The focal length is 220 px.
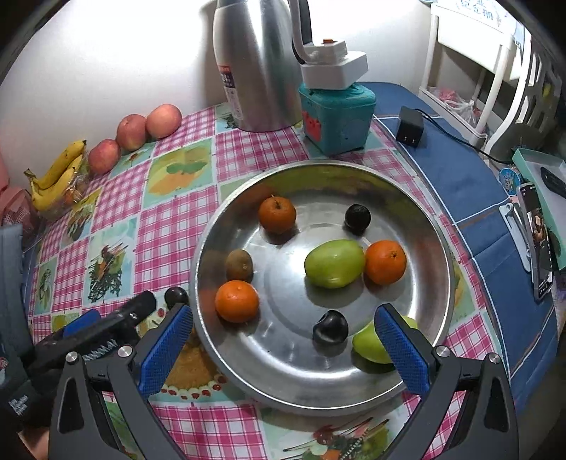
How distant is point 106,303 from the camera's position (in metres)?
0.206

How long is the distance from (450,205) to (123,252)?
0.441 metres

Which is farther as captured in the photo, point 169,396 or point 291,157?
point 291,157

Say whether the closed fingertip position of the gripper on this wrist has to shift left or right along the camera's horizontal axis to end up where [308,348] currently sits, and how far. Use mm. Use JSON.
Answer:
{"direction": "right", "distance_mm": 21}

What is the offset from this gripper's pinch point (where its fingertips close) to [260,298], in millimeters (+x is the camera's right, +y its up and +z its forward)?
(-21, -14, 67)

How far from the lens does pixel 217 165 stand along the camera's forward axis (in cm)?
28.2

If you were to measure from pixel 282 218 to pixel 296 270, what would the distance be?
1.99 inches

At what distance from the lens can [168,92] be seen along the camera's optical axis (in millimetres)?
324

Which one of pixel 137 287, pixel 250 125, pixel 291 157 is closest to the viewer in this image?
pixel 137 287

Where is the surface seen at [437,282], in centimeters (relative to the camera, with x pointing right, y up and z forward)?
(14.3, -3.6, 16.0)

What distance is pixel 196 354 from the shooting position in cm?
17.6

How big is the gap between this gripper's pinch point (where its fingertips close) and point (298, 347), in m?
0.070

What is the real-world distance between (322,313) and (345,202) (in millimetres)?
121

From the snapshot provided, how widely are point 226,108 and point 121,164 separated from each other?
251 millimetres

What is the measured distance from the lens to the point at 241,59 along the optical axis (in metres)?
0.207

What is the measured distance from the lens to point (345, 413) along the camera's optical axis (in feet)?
0.379

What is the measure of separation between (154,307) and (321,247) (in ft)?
0.472

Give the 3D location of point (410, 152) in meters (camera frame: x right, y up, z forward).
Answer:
(0.194, 0.137, 0.264)

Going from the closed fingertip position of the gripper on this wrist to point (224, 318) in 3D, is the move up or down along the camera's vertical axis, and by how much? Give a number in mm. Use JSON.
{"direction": "down", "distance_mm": 26}

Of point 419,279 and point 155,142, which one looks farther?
point 155,142

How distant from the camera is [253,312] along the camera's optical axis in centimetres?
17.0

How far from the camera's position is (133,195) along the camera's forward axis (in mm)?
281

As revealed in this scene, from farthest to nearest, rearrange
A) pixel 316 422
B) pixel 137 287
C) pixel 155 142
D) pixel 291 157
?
pixel 155 142
pixel 291 157
pixel 137 287
pixel 316 422

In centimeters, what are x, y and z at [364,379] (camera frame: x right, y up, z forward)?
(6.9, -11.3, 14.4)

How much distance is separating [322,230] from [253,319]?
0.367ft

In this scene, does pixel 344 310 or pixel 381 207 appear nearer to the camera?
pixel 344 310

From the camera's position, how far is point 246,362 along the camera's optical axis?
0.155 metres
